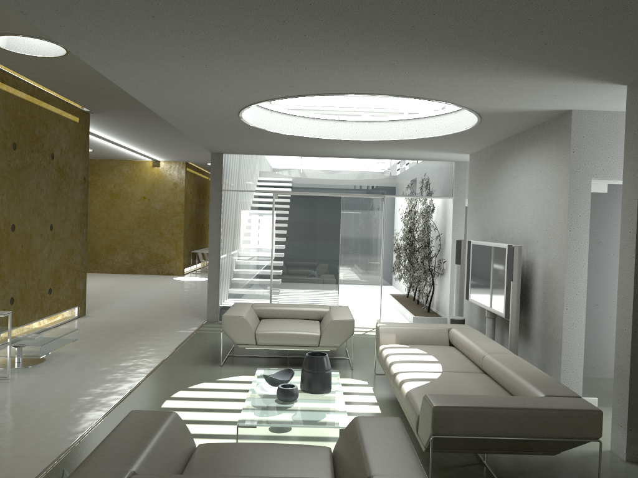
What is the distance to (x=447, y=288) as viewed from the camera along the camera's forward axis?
9.11 m

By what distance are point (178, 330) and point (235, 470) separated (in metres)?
5.71

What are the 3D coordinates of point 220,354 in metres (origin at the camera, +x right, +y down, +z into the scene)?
(-1.09, 1.28, 6.13)

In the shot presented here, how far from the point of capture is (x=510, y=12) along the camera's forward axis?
2751 millimetres

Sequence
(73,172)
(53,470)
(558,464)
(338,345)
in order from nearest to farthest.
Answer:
1. (53,470)
2. (558,464)
3. (338,345)
4. (73,172)

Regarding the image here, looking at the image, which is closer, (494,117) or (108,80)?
(494,117)

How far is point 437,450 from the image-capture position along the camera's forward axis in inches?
134

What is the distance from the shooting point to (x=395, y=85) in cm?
425

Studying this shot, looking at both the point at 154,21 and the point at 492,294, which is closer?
the point at 154,21

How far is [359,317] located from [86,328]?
4.10 m

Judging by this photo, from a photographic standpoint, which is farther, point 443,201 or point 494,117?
point 443,201

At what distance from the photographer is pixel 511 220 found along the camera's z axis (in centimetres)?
629

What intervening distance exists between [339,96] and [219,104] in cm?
136

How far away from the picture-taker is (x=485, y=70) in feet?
12.3

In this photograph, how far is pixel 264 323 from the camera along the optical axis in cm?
650

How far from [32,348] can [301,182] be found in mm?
4522

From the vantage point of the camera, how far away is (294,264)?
883cm

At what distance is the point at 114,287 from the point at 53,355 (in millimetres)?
6557

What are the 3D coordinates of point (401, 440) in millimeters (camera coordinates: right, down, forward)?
(401, 978, 2682)

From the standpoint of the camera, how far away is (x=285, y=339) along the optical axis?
20.0 ft

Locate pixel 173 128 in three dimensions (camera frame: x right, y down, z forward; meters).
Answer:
(-2.69, -2.04, 10.20)

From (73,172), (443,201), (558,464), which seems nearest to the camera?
(558,464)

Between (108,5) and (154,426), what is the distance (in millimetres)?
2151
